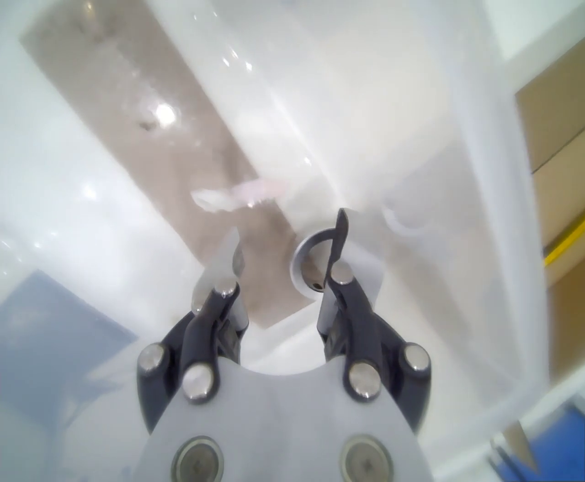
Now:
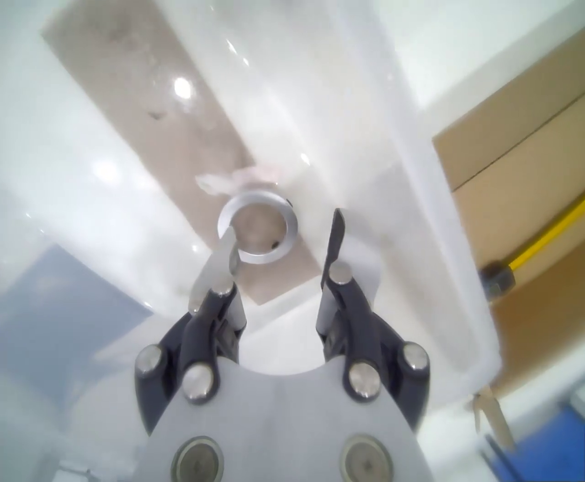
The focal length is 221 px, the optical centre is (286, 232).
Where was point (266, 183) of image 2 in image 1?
[270, 198]
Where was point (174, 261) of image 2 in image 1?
[168, 286]
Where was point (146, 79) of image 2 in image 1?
[135, 87]
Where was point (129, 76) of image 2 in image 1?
[116, 84]
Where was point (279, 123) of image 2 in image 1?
[283, 133]
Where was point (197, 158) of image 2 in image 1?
[193, 172]
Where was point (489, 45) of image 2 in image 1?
[501, 48]
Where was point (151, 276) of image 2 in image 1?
[143, 302]
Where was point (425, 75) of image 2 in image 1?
[438, 80]
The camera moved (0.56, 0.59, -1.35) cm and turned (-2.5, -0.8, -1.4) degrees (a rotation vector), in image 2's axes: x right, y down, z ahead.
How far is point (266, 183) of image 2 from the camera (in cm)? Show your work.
Match in image 1: (270, 198)
Lens distortion: small
Corrected for the turn = (270, 198) rotated by (2.5, 0.8, 1.4) degrees = (274, 188)
Parallax in x = 274 − 266 = 8 px, too small to triangulate
Depth ≈ 14.3 cm
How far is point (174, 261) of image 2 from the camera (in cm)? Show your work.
Match in image 1: (168, 286)
Lens distortion: small
Corrected for the turn = (168, 286) rotated by (2.5, 0.8, 1.4) degrees = (172, 273)
Parallax in y = 273 − 261 = 12 px
Pixels from centre = 273 − 232 = 41 px
Depth = (focal length × move down − pixels from centre × move ahead) / parallax = (221 × 0.59 − 41 × (-1.35)) / 12 = (130.39 − (-55.35)) / 12 = 185.74 / 12 = 15.5 cm
